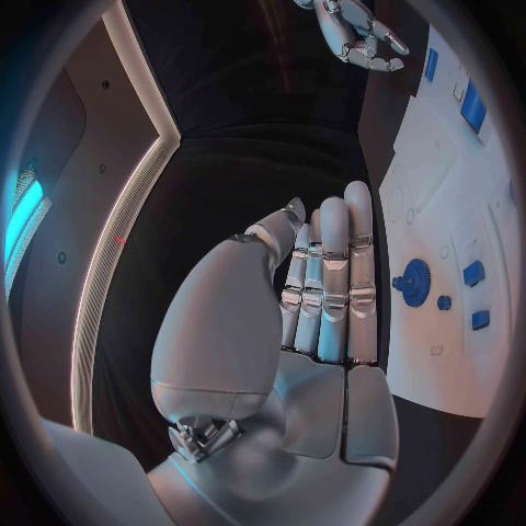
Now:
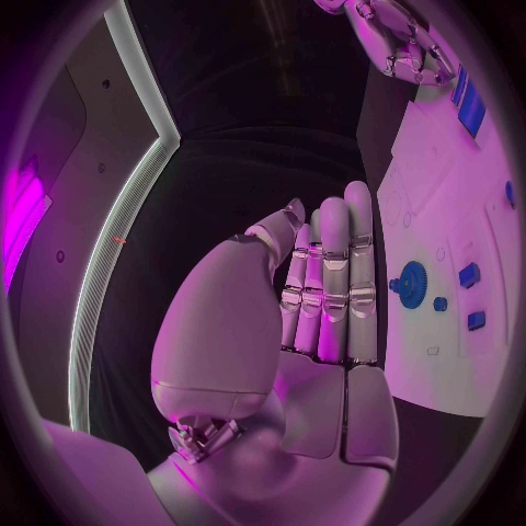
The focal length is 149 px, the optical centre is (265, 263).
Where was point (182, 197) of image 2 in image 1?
[183, 197]
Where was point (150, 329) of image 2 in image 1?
[152, 329]
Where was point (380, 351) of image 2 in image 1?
[382, 350]
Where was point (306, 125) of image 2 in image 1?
[306, 122]
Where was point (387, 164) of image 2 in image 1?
[389, 161]
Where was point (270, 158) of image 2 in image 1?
[270, 156]
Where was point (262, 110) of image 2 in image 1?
[262, 108]
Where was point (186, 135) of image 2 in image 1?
[187, 134]
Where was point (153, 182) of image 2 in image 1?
[154, 182]
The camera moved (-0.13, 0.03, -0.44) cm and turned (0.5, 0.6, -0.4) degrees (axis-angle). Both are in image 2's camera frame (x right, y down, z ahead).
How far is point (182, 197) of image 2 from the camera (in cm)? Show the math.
Same point in image 1: (183, 197)
Lens distortion: too large to triangulate
Estimated depth ≈ 99.2 cm
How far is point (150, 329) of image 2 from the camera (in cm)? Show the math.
Same point in image 1: (152, 329)
Lens distortion: too large to triangulate
Estimated depth ≈ 70.8 cm
